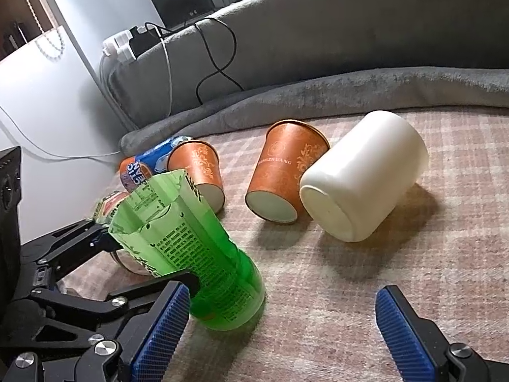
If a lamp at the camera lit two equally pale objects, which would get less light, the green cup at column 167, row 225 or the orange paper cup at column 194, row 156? the orange paper cup
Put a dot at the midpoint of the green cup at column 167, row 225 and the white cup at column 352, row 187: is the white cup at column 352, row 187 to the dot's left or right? right
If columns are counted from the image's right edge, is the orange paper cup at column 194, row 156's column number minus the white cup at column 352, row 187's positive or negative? positive
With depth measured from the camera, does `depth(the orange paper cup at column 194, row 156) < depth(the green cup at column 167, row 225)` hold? no
